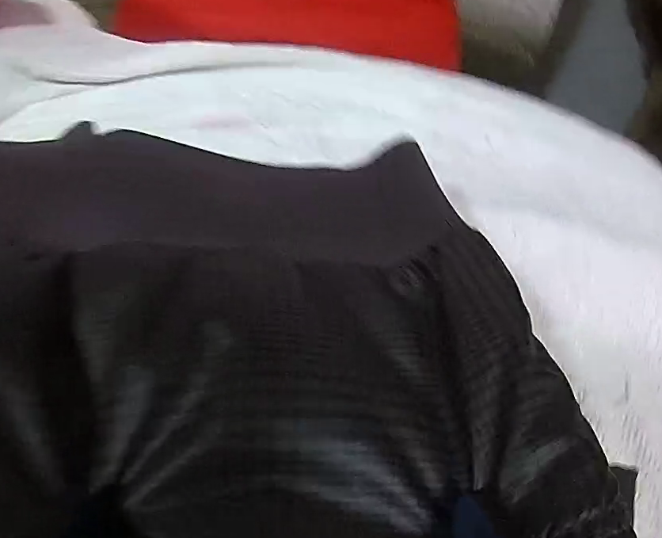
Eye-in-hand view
The estimated depth of the point at column 124, row 36 from the camera is 46 cm.
In terms of distance to the camera, between the point at column 485, row 186 and the point at column 555, row 506 the larger belongs to the point at column 485, row 186.
The straight-line distance between the point at column 236, row 47 and the point at column 485, row 186 is 26 cm.
